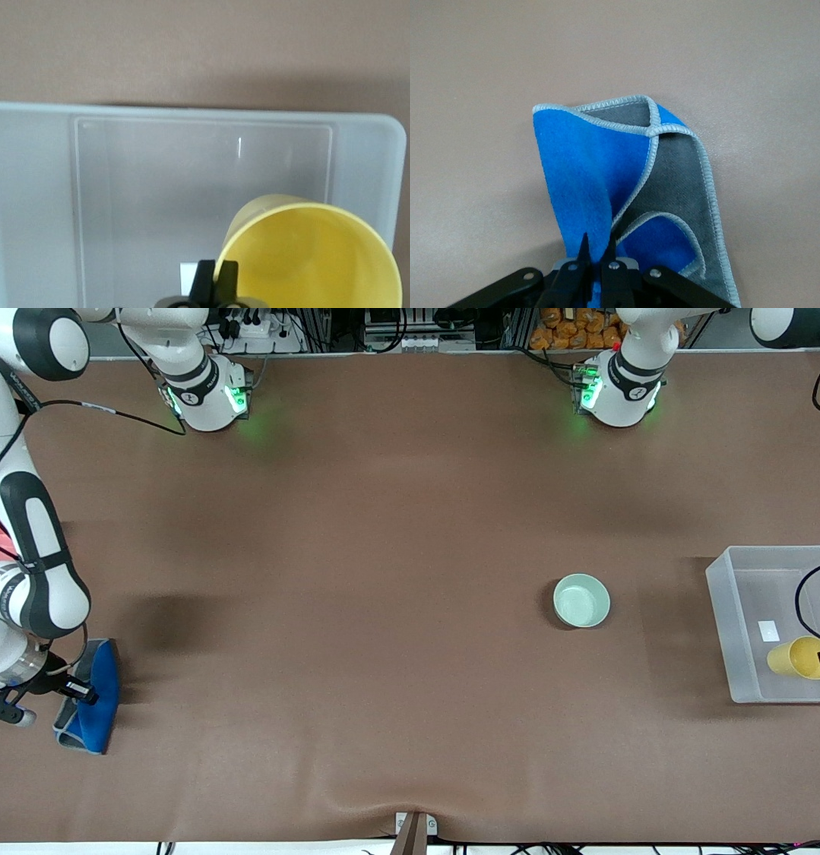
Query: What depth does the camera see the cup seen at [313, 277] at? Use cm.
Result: 21.8
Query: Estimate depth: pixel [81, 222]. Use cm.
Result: 32.5
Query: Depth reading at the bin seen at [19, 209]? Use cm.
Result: 32.4
